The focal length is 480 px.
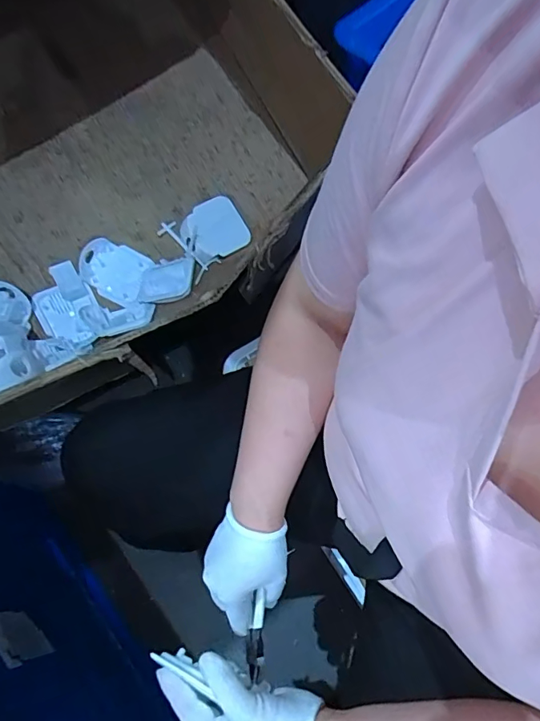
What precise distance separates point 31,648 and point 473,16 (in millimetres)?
723

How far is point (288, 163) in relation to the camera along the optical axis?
0.863 metres

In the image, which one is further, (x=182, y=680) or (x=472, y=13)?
(x=182, y=680)

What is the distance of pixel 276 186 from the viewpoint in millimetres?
866

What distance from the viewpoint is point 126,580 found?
2.798 feet

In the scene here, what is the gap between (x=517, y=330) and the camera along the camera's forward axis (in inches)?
7.84

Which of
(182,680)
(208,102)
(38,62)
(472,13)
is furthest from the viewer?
(208,102)

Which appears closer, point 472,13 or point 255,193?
point 472,13

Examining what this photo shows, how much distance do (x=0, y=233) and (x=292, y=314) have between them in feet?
1.786

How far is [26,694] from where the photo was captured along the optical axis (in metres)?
0.622

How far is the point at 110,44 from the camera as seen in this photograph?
2.477 feet

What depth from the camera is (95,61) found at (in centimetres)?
76.6

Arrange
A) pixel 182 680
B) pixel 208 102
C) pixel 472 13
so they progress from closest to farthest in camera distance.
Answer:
pixel 472 13, pixel 182 680, pixel 208 102

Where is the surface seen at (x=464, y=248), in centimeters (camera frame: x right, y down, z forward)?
(8.4, -4.8, 20.5)

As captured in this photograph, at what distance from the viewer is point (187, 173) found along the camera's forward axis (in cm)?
82.0

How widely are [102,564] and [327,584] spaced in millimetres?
402

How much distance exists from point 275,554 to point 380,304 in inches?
11.29

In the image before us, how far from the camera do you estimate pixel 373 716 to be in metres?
0.365

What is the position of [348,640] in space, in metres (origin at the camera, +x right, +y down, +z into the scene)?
(0.137, 0.486, 0.782)

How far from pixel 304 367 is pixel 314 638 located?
0.602m

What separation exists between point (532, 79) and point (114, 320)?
27.22 inches

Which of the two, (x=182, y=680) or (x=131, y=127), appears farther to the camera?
(x=131, y=127)

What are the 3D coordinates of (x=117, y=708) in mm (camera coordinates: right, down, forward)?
(-223, 510, 680)
